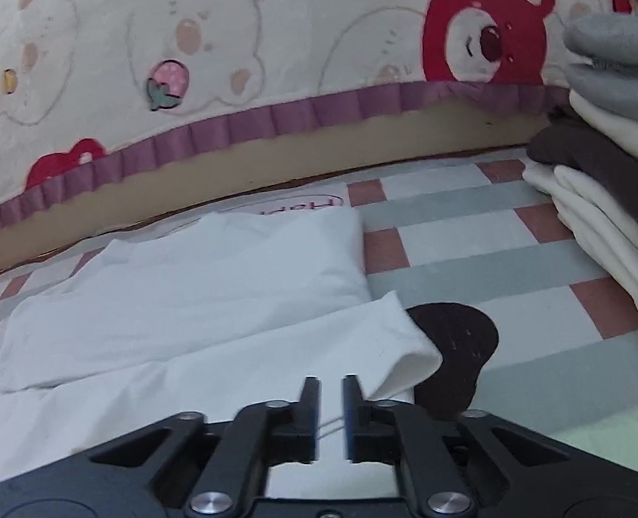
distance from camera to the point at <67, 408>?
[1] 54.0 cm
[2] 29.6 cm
[2]
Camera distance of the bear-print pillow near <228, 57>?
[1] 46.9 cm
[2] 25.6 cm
[1]
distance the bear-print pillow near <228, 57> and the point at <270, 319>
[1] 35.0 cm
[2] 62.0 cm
[1]
